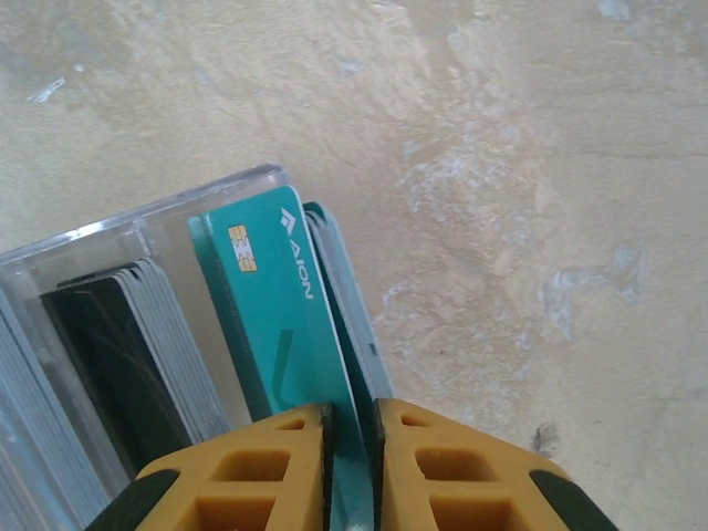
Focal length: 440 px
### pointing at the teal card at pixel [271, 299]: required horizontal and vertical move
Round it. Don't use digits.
left two centimetres, then up two centimetres

